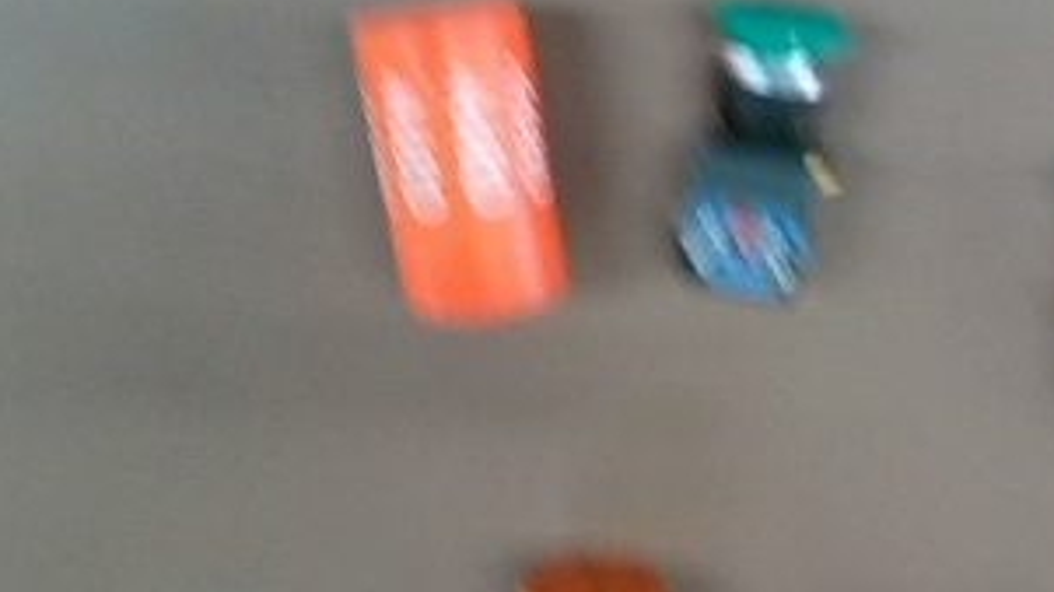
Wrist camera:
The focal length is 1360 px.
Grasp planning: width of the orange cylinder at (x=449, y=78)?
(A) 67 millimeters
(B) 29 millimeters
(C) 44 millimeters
C
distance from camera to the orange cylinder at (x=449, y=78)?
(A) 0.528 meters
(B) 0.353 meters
B
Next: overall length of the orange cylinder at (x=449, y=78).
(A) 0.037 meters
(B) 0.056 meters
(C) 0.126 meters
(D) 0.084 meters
D
